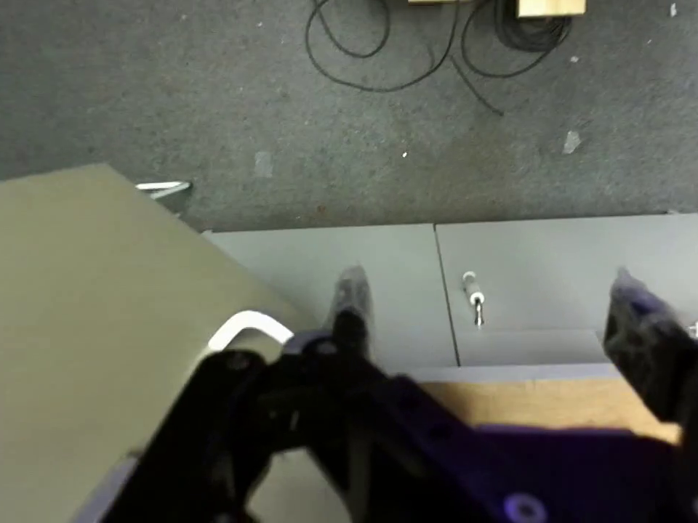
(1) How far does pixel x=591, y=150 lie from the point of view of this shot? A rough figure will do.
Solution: 140 cm
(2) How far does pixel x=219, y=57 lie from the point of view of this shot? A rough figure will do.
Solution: 143 cm
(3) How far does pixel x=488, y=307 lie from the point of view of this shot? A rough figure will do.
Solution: 80 cm
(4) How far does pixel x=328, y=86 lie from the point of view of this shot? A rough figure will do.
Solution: 143 cm
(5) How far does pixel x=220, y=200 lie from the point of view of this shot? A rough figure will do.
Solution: 153 cm
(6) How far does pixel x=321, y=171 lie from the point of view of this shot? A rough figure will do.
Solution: 149 cm
